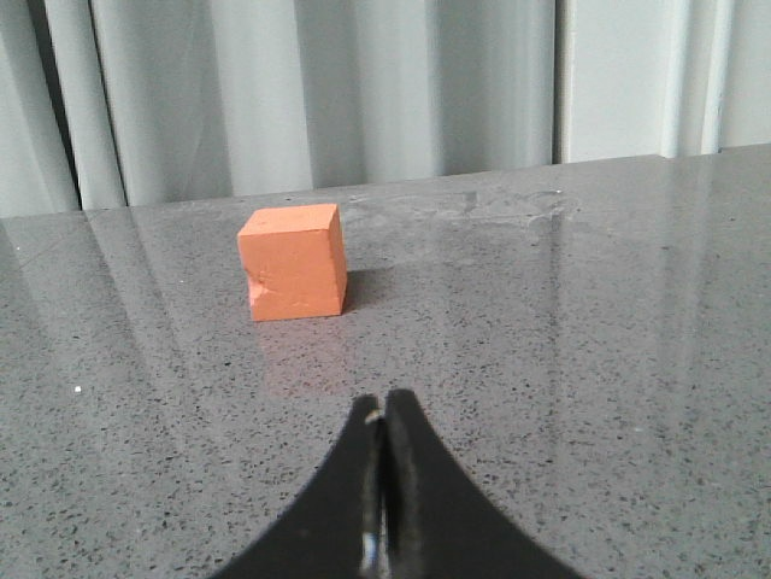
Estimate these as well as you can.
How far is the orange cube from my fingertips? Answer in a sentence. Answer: Distance is 270 mm.
